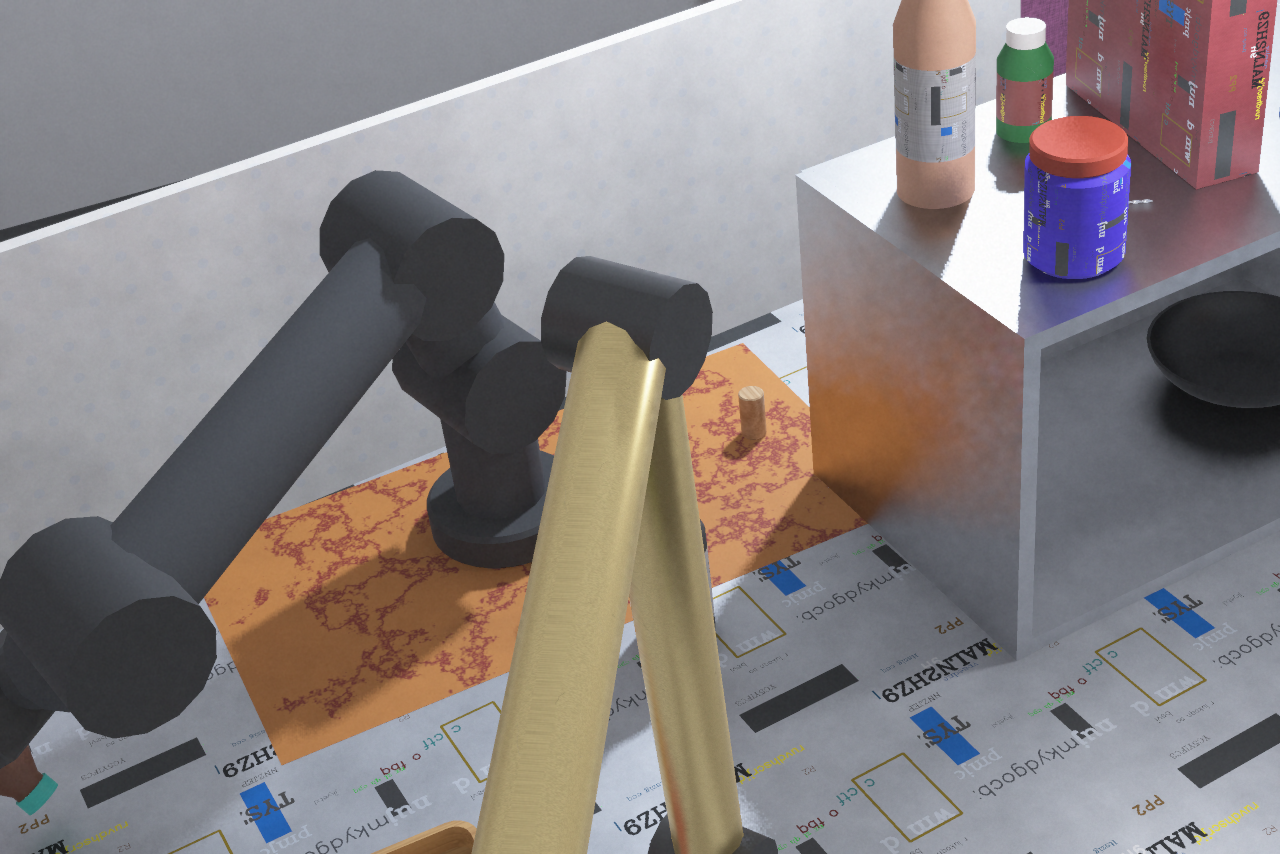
Camera distance of the bottle at pixel <1023, 81>? Spell it out.
One hundred forty-four centimetres.
The cylinder at pixel <752, 412> — depth? Spell it out.
One hundred sixty-eight centimetres.
Which one is less deep in the scene, the spot at pixel <643, 231> or the bowl at pixel <1221, 347>?
The bowl at pixel <1221, 347>.
I'd like the distance from the camera to the jar at pixel <1076, 197>. Spell it out.
One hundred twenty-six centimetres.
I want to know how far the spot at pixel <457, 449> is from the bottle at pixel <1023, 81>. Spell it out.
Fifty-five centimetres.
The spot at pixel <457, 449> closer than 300 centimetres to the lens? Yes or no?
Yes.
